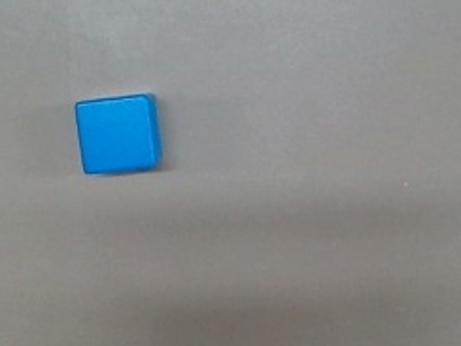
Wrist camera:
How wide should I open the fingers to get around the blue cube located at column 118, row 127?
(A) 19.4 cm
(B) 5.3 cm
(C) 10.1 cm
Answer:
(B) 5.3 cm
